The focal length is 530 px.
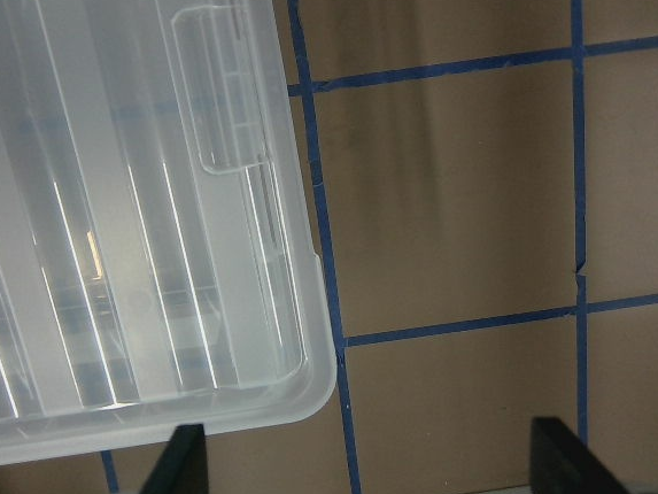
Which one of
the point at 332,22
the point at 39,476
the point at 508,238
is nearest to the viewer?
the point at 332,22

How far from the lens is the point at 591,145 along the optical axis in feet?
1.57

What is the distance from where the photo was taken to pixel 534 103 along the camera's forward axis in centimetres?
46.9

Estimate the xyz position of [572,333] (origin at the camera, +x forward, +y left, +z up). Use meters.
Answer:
(0.526, -0.239, -0.085)

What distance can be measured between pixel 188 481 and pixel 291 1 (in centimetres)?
40.3

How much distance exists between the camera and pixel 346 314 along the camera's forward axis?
51.0cm

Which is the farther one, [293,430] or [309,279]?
[293,430]

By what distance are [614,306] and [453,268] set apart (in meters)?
0.17

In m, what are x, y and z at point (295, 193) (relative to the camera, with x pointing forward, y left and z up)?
(0.306, 0.019, 0.031)

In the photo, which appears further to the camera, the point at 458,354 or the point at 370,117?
the point at 458,354

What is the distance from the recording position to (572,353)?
532mm

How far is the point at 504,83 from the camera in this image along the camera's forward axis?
0.46 m

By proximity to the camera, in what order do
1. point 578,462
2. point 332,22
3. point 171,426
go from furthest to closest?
point 332,22
point 171,426
point 578,462

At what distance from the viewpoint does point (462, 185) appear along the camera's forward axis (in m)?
0.48

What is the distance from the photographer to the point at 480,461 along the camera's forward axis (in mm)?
559

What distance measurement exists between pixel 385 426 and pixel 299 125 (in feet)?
1.01

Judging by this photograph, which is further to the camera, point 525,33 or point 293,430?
point 293,430

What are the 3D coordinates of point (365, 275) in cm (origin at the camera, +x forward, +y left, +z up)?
(50.1, -3.4, -2.6)

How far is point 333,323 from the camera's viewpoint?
51.1 cm

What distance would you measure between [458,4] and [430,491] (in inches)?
18.74

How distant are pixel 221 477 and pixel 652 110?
541mm

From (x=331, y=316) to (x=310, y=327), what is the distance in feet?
0.61

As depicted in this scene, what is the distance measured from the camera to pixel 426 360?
0.53 m
